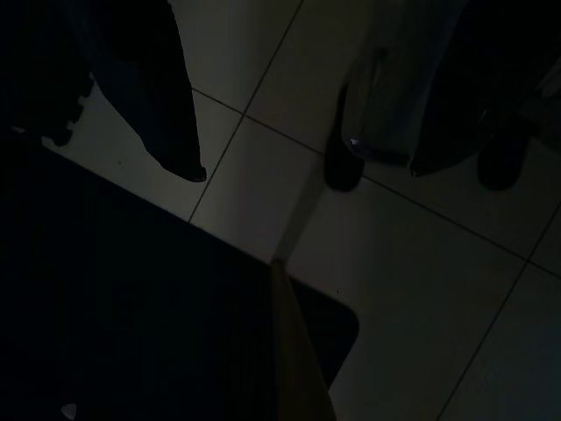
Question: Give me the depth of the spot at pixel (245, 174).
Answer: Approx. 656 millimetres

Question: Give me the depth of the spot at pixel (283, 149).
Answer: Approx. 645 millimetres

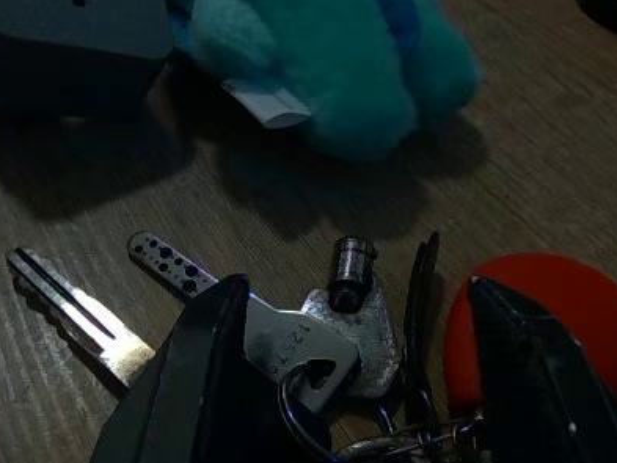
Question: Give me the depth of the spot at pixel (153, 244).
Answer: Approx. 147 millimetres

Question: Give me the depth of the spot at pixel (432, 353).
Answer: Approx. 138 millimetres

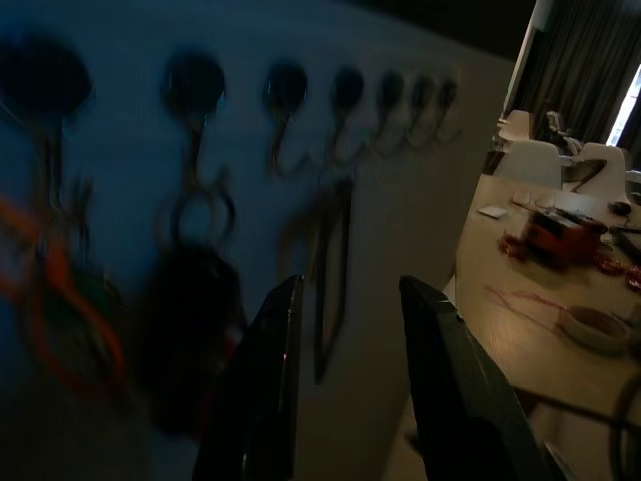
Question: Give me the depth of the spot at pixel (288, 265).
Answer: Approx. 179 millimetres

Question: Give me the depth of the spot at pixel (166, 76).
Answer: Approx. 100 millimetres

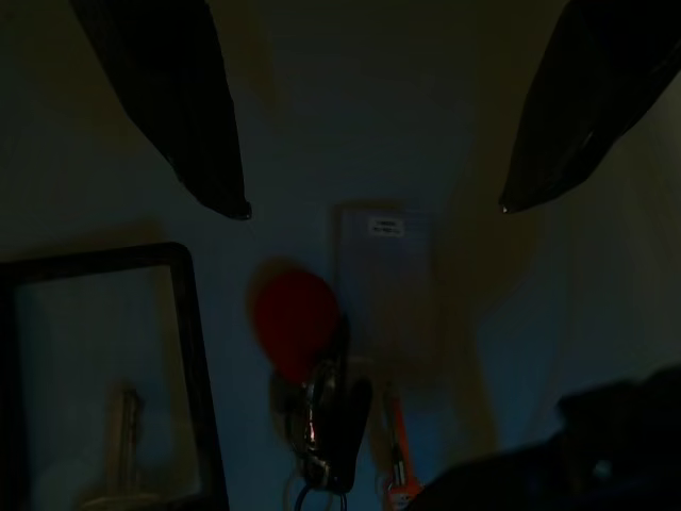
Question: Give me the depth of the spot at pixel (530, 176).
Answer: Approx. 95 millimetres

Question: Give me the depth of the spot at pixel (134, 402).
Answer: Approx. 166 millimetres

